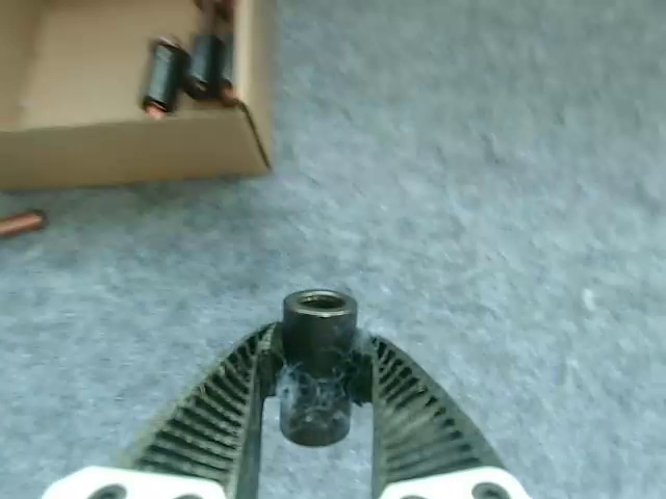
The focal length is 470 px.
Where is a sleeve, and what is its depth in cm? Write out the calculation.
Pixel: (317, 375)
Edge pixels: (316, 446), (330, 291)
Apparent size = √((330 − 316)² + (446 − 291)²) = 156 px
Real size ≈ 3.8 cm
Distance = focal length × real size ÷ apparent size = 470 × 3.8 ÷ 156 = 11.4 cm
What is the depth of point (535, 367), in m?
0.204
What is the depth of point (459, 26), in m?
0.280
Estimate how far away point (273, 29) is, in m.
0.288
